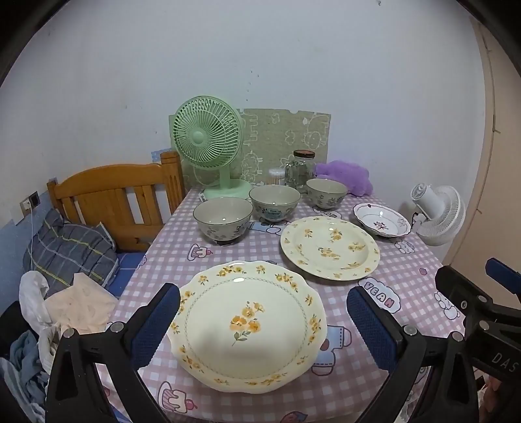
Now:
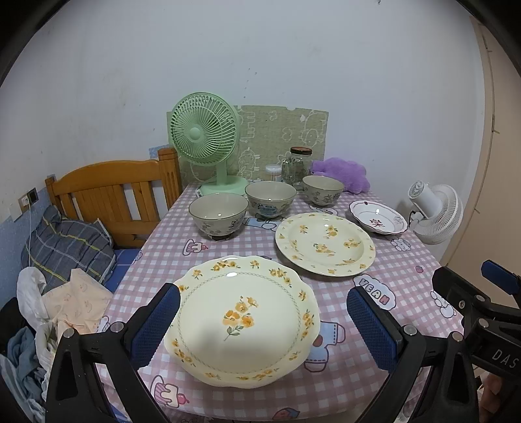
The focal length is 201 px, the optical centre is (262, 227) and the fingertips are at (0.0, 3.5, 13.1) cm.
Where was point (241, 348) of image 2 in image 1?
[246, 353]
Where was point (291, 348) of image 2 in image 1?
[298, 353]
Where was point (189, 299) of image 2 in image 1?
[195, 305]
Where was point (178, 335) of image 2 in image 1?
[185, 341]
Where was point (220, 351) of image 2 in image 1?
[227, 356]
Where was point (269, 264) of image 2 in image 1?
[275, 269]
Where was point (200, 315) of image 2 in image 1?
[206, 321]
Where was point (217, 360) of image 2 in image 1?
[225, 365]
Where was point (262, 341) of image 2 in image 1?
[268, 346]
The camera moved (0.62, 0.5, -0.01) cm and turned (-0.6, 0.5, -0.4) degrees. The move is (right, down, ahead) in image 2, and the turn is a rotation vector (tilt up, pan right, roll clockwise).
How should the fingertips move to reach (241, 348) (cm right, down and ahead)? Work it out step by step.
Same point in image 1: (246, 353)
Lens distortion: too large to triangulate
Depth by eye ≈ 22.0 cm
Right of the camera ≈ -2.7 cm
Down from the camera ≈ 15.4 cm
From the fingertips = (right, down, depth) - fingertips = (-2.7, 15.4, 22.0) - (0.0, 3.5, 13.1) = (-2.7, 11.9, 8.9) cm
Between the fingers? no
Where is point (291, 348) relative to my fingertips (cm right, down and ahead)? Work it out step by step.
Same point in image 1: (298, 353)
Lens distortion: too large to triangulate
Depth by eye ≈ 21.2 cm
Right of the camera ≈ 3.5 cm
Down from the camera ≈ 14.9 cm
From the fingertips = (right, down, depth) - fingertips = (3.5, 14.9, 21.2) - (0.0, 3.5, 13.1) = (3.5, 11.4, 8.1) cm
Between the fingers? no
